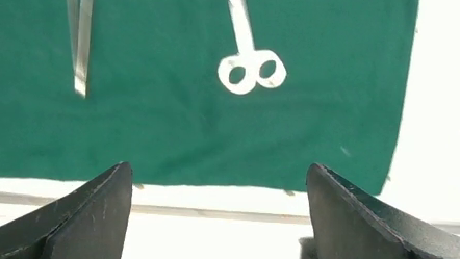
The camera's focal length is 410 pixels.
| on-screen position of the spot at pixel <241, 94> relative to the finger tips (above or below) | above |
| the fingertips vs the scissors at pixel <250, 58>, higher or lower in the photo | lower |
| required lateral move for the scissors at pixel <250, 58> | right |
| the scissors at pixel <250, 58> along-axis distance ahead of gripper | 18.7 cm |
